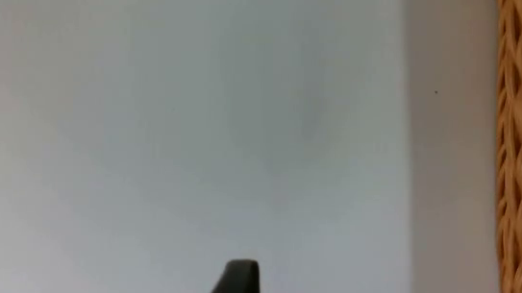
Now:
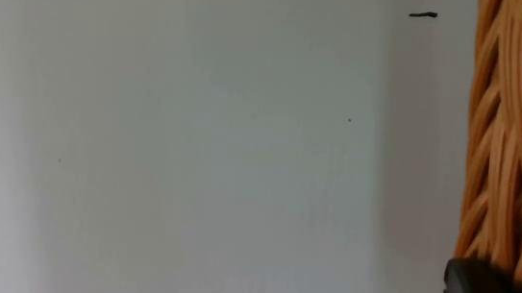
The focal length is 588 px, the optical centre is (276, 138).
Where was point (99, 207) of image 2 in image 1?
[204, 163]
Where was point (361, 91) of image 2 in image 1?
[450, 68]
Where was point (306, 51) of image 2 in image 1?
[393, 27]
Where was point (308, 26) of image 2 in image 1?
[394, 5]
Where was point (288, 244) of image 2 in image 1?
[382, 219]
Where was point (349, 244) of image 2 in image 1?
[446, 228]
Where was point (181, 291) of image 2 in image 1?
[276, 258]
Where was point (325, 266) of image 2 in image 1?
[421, 250]
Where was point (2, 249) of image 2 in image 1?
[121, 196]
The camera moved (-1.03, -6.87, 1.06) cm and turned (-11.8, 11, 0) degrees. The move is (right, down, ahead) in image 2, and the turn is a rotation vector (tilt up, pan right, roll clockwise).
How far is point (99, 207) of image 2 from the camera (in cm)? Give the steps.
Same point in image 1: (204, 163)
Lens distortion: small
Without the rotation = (204, 163) rotated by (11.8, -11, 0) degrees = (83, 39)
Disparity in y = 39 - 207 = -168 px
Pixels from centre = 39 - 138 = -99 px
Depth = (focal length * move down - pixels from centre * move ahead) / disparity = (588 * (-6.87) - (-99) * 1.06) / (-168) = (-4039.56 - (-104.94)) / (-168) = -3934.62 / (-168) = 23.4 cm
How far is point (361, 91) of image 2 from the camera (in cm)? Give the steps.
Same point in image 1: (450, 68)
Lens distortion: small
Without the rotation = (450, 68) rotated by (11.8, -11, 0) degrees = (337, -55)
Disparity in y = -55 - 91 = -146 px
Pixels from centre = -55 - 138 = -193 px
Depth = (focal length * move down - pixels from centre * move ahead) / disparity = (588 * (-6.87) - (-193) * 1.06) / (-146) = (-4039.56 - (-204.58)) / (-146) = -3834.98 / (-146) = 26.3 cm
